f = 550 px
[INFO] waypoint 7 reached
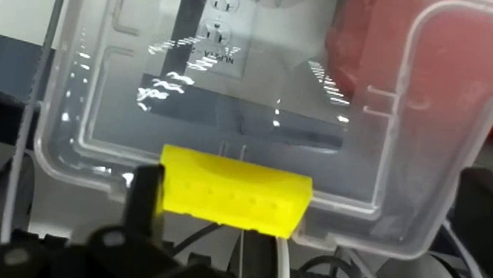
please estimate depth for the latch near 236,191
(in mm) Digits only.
181

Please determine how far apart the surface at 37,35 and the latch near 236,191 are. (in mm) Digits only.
414

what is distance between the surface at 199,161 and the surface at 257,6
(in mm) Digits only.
64

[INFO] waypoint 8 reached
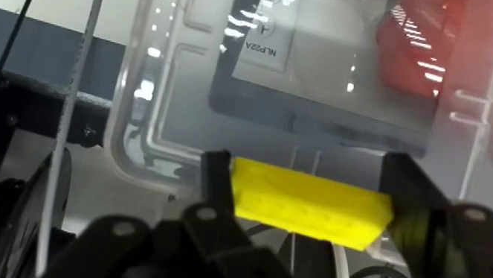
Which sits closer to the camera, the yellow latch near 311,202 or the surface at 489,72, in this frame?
yellow latch near 311,202

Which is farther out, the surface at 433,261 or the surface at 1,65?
surface at 1,65

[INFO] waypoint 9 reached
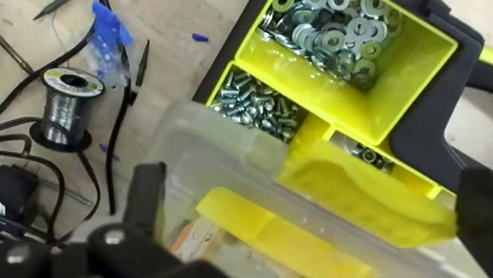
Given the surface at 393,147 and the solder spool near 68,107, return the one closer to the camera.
surface at 393,147

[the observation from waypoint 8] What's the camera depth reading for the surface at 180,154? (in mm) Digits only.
170

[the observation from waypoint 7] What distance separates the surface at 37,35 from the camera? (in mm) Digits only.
522

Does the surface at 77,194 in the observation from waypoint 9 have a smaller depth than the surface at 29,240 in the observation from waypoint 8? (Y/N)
N

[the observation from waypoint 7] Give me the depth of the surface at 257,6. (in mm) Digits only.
204

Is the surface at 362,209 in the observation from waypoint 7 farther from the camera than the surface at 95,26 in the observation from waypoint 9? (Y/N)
N

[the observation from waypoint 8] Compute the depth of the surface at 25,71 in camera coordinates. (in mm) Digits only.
328

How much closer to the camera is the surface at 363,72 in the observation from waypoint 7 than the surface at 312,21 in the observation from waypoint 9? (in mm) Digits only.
220

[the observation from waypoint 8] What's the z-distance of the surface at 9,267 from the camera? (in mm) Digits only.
262

